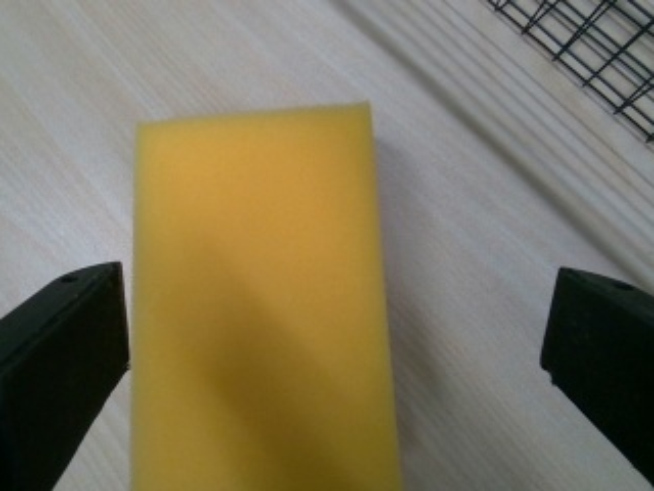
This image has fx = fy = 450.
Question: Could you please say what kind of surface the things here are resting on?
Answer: They are resting on a light-coloured surface with a wood-grain pattern.

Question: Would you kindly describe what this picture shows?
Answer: A yellow rectangular sponge lies between two black gripper fingers on a pale wood-grain surface, with a bit of black wire mesh at the upper right.

Question: Along the viewing direction, how far away is the sponge at (260, 297) in cm?
Answer: 11.4 centimeters

Question: How far would I have to move to get from the sponge at (260, 297) to the basket at (634, 70) in a straight line in cm?
Answer: 14.3 centimeters

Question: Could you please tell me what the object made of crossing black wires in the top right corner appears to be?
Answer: Part of a wire mesh basket

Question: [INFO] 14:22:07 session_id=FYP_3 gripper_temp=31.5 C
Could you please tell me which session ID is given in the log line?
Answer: FYP_3

